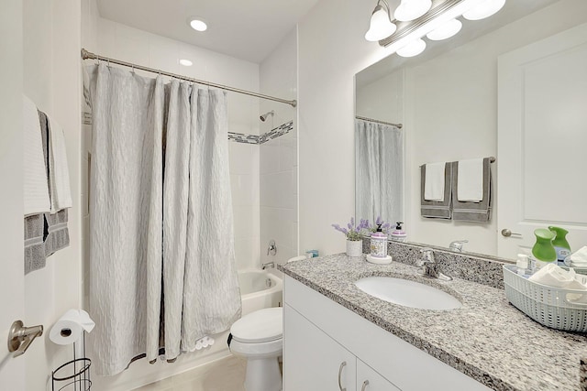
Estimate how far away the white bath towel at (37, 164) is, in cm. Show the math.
Endpoints: (31, 100), (32, 215)
Real size ~ 36.1 cm
Size in pixels = sqrt((32 - 31)**2 + (215 - 100)**2) = 115 px
Focal length ~ 250 px
Distance from the camera = focal length * real size / size in pixels = 250 * 36.1 / 115 = 78.5 cm
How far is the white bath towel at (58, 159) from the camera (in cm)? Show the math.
Endpoints: (49, 116), (52, 213)
Real size ~ 38.5 cm
Size in pixels = sqrt((52 - 49)**2 + (213 - 116)**2) = 97 px
Distance from the camera = focal length * real size / size in pixels = 250 * 38.5 / 97 = 99.2 cm
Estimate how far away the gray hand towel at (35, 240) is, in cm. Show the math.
Endpoints: (35, 214), (34, 271)
Real size ~ 17.4 cm
Size in pixels = sqrt((35 - 34)**2 + (271 - 214)**2) = 57 px
Distance from the camera = focal length * real size / size in pixels = 250 * 17.4 / 57 = 76.3 cm
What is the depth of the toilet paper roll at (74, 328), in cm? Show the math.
Endpoints: (50, 341), (89, 314)
Real size ~ 21.5 cm
Size in pixels = sqrt((89 - 50)**2 + (341 - 314)**2) = 47 px
Distance from the camera = focal length * real size / size in pixels = 250 * 21.5 / 47 = 114.4 cm
